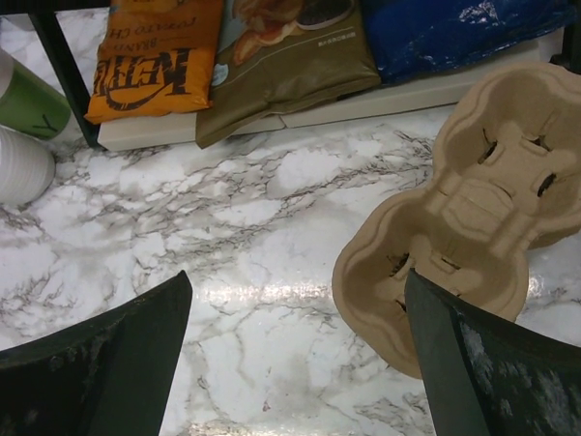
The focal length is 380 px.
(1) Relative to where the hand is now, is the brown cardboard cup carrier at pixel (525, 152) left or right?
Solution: Right, I think.
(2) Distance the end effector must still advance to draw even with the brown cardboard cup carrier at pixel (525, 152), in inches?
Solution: I'd say 5.4 in.
